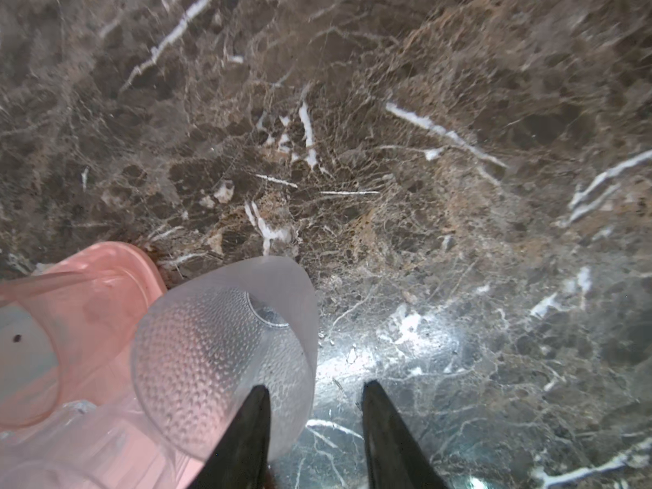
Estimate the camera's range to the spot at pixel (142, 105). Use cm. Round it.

Around 19 centimeters.

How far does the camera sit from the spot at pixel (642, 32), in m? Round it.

Around 0.16 meters.

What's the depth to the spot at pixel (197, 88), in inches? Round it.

Around 7 inches.

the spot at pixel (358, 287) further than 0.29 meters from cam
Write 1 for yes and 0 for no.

0

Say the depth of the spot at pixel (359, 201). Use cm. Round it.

Around 19 centimeters.

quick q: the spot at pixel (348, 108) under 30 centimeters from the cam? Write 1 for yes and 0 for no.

1

